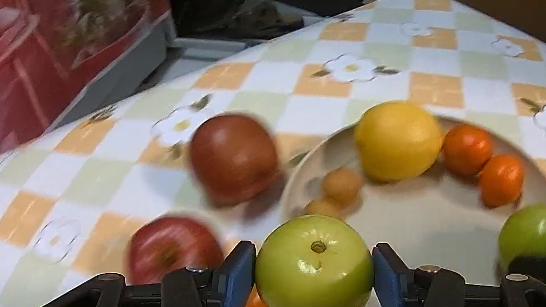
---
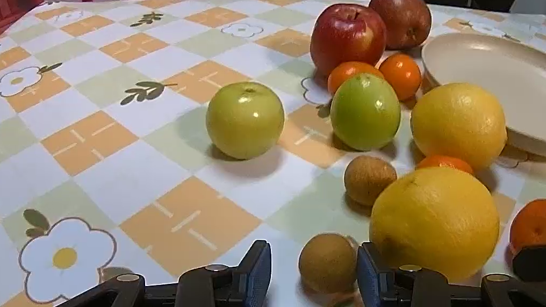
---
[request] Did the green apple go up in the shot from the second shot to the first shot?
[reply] No
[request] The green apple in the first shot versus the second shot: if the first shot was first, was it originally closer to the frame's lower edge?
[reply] Yes
